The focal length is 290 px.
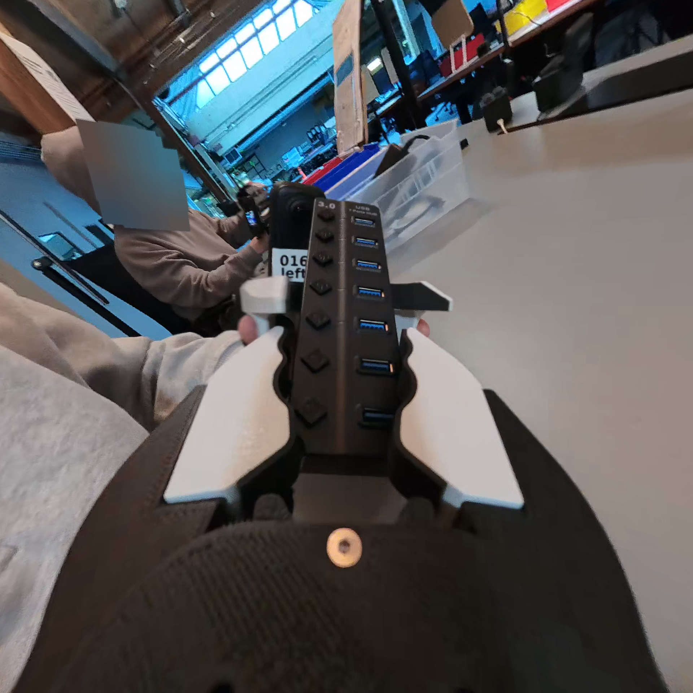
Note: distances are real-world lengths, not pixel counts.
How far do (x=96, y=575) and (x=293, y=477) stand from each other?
4.0 centimetres

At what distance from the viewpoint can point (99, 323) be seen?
3464 mm

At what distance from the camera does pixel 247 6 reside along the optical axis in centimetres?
445.3

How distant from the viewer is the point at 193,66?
4717 mm

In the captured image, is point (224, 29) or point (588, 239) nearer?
point (588, 239)

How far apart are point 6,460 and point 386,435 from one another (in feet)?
0.738

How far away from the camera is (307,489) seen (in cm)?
22.5

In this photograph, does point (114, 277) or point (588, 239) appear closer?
point (588, 239)

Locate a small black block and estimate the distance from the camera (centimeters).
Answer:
(497, 110), 58.3 centimeters

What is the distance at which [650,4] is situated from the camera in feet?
5.026

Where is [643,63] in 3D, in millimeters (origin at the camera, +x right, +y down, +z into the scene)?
(441, -420, 432)

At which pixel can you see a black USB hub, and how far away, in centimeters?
(343,337), 12.4 centimeters

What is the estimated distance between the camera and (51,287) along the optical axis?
3.206 metres

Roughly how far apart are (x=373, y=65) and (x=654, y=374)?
20.849ft

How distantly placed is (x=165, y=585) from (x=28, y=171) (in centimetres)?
642.4

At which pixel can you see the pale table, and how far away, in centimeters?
[581,281], 22.1 centimeters

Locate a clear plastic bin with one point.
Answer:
(423, 180)

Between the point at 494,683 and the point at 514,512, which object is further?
the point at 514,512

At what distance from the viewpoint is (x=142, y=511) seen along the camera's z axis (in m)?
0.059

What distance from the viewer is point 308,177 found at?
1.402 metres

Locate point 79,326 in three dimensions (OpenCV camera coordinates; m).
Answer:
(-0.281, -0.021, 0.306)
